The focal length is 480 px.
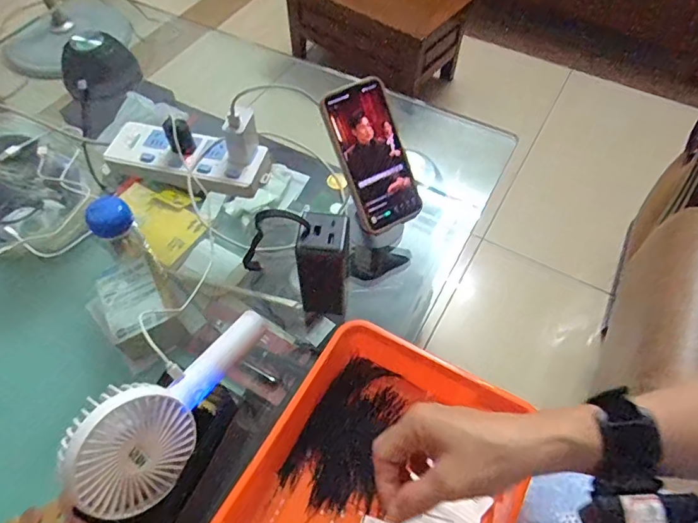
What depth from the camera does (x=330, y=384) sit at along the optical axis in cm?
49.6

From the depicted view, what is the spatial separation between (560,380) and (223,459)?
111.9 cm

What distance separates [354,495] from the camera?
0.46 m

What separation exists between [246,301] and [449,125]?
1.437 feet

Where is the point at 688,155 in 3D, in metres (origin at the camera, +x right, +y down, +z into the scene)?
(0.674, -0.211, 0.961)

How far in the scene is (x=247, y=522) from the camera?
44.7 centimetres

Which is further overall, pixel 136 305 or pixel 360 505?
pixel 136 305

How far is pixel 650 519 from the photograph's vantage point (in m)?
0.30

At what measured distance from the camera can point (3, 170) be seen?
2.721 feet

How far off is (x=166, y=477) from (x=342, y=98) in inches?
16.50

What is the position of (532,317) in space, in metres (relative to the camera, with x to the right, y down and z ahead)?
(0.497, 0.153, 1.311)

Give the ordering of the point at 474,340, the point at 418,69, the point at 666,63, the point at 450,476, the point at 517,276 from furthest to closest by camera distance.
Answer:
the point at 418,69, the point at 474,340, the point at 517,276, the point at 666,63, the point at 450,476

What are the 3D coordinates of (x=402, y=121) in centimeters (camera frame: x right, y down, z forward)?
(9.4, -24.4, 84.0)

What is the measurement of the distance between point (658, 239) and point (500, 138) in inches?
13.28

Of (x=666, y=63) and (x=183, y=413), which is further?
(x=666, y=63)

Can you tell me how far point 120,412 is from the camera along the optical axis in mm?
378

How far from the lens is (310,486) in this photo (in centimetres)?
46.7

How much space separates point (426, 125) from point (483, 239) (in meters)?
0.51

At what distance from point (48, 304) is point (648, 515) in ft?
2.69

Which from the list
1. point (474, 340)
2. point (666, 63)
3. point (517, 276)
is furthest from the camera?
point (474, 340)

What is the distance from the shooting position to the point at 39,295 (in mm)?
774

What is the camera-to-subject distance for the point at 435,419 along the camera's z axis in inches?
13.25
